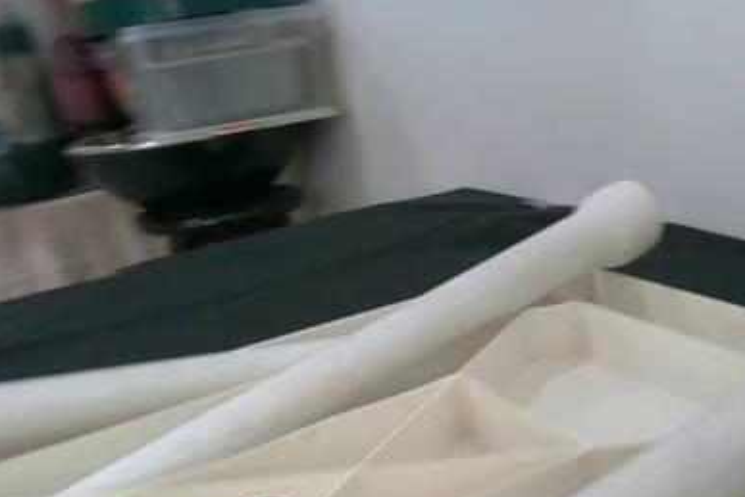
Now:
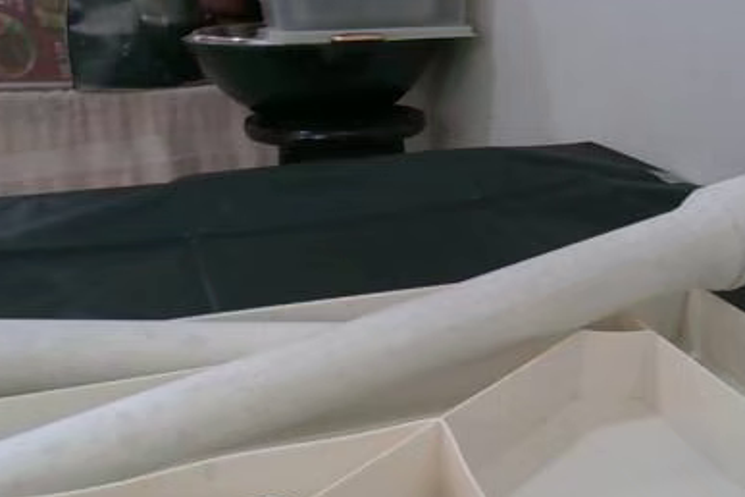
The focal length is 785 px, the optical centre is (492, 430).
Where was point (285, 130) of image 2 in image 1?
[175, 221]
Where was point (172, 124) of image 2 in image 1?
[57, 233]
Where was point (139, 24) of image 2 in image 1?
[11, 145]
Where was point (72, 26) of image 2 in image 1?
out of view
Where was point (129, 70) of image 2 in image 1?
[6, 189]
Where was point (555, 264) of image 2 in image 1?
[502, 263]
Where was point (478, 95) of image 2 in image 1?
[348, 164]
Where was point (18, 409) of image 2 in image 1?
[149, 422]
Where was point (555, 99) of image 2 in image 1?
[423, 156]
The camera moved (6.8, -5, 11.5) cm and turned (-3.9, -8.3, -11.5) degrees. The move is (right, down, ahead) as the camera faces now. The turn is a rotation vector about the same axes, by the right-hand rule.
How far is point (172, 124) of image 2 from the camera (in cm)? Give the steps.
Match in image 1: (57, 233)
Lens distortion: small
Corrected for the turn = (57, 233) rotated by (3.9, 8.3, 11.5) degrees = (237, 121)
Shift in x = 237 - 172 = 65 px
Pixels from centre = 237 - 492 = -255 px
Depth = (focal length * move right - pixels from centre * move ahead) / shift = (785 * 6.8 - (-255) * 11.5) / 65 = (5338 - (-2932.5)) / 65 = 8270.5 / 65 = 127.2 cm
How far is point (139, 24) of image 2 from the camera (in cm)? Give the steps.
Match in image 1: (11, 145)
Lens distortion: small
Corrected for the turn = (11, 145) rotated by (3.9, 8.3, 11.5) degrees = (210, 29)
Shift in x = 210 - 139 = 71 px
Pixels from centre = 210 - 492 = -282 px
Depth = (focal length * move right - pixels from centre * move ahead) / shift = (785 * 6.8 - (-282) * 11.5) / 71 = (5338 - (-3243)) / 71 = 8581 / 71 = 120.9 cm
